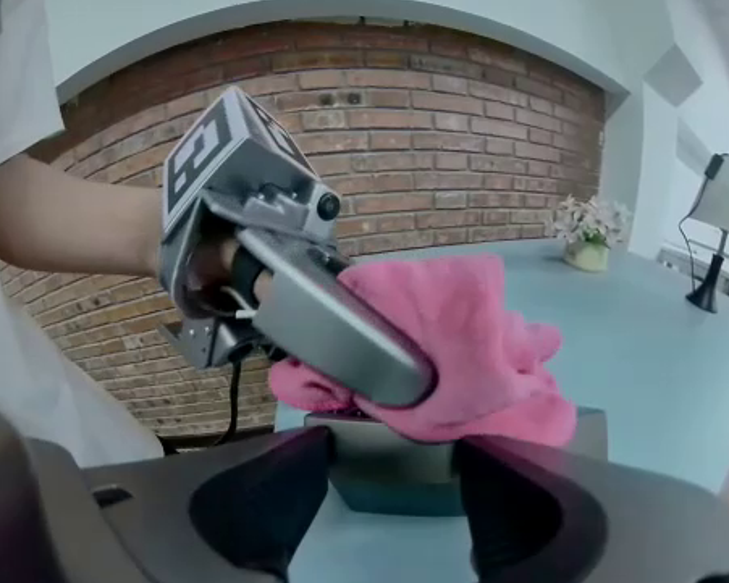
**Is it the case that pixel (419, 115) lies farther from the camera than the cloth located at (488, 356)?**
Yes.

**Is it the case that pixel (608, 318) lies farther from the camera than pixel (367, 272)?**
Yes.

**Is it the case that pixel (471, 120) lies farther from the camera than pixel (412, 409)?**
Yes.

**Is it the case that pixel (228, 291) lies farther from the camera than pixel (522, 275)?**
No.

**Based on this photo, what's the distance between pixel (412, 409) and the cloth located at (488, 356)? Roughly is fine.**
~4 cm.

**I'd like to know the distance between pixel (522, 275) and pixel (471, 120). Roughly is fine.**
~50 cm.

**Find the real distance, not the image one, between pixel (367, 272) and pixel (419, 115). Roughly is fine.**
~68 cm.

